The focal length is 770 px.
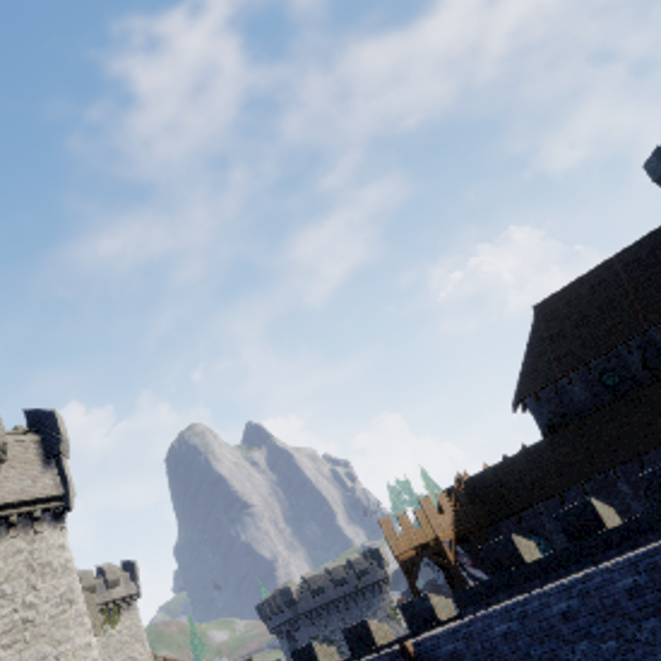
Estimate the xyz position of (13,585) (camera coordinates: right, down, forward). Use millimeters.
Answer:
(-11335, 8930, 26857)

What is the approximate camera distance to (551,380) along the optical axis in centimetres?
5055

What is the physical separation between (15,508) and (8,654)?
4.98 m

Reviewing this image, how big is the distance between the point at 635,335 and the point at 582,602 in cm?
2932

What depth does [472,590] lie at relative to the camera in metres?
27.1

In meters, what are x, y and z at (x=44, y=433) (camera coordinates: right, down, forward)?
(-11.65, 4.09, 30.28)

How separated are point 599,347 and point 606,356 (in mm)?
859

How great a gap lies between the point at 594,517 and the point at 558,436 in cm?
2432

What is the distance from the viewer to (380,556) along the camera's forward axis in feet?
264

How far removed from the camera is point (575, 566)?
2512cm

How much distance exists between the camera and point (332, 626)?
252 feet

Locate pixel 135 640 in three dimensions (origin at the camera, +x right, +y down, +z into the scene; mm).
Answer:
(-16825, 25942, 65817)

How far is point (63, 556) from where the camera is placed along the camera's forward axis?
28865 mm

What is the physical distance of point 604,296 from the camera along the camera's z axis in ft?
166

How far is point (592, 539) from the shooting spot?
24816mm

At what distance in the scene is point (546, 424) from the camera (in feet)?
168

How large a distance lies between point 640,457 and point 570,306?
11.4 meters
